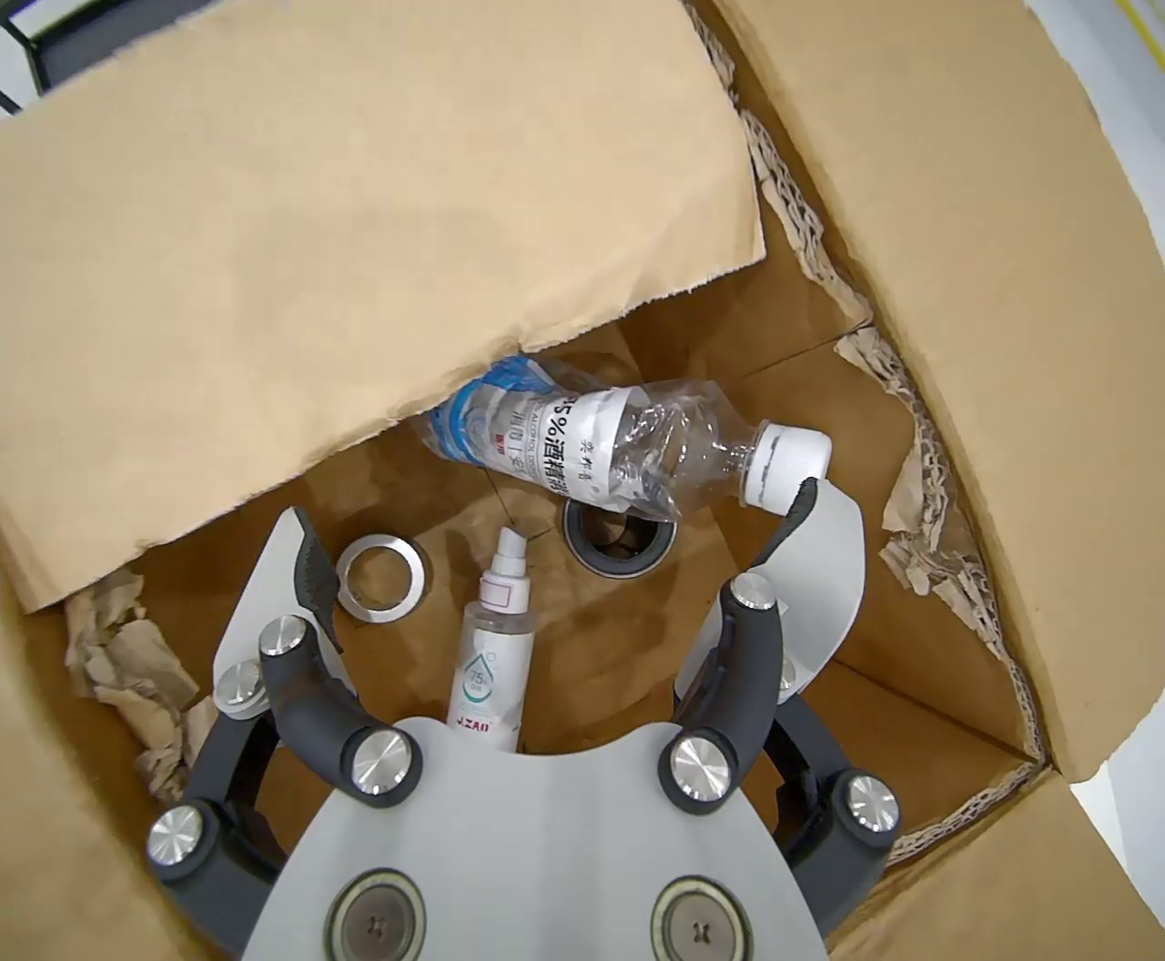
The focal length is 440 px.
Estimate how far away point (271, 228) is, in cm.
10.3
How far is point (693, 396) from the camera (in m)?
0.148
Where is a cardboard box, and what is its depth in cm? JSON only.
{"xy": [910, 183], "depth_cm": 10.6}
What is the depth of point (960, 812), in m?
0.117
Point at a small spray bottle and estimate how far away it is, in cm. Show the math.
Pixel: (491, 639)
Edge pixels: (461, 632), (533, 643)
Size in pixels = √((533 - 461)² + (643 - 632)²) = 73 px
Actual size ≈ 3.6 cm
Distance = focal length · actual size / size in pixels = 440 · 3.6 / 73 = 21.7 cm
